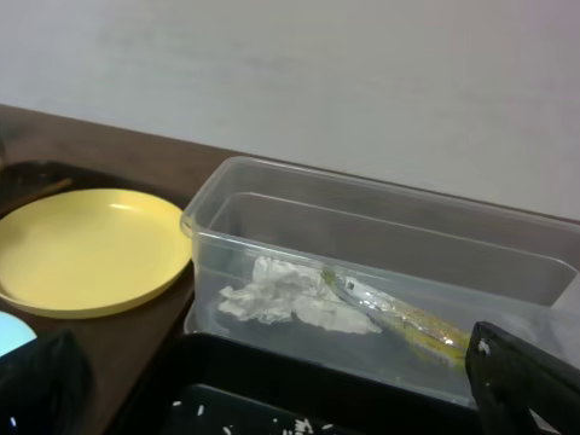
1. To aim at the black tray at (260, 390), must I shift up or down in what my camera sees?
down
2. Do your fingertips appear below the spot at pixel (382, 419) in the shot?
no
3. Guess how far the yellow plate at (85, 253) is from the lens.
36.6 cm
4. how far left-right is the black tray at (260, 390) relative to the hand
left 0.4 cm
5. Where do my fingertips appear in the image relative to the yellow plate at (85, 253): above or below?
below
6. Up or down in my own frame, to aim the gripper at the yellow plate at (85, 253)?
down
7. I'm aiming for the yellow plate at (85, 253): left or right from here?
left
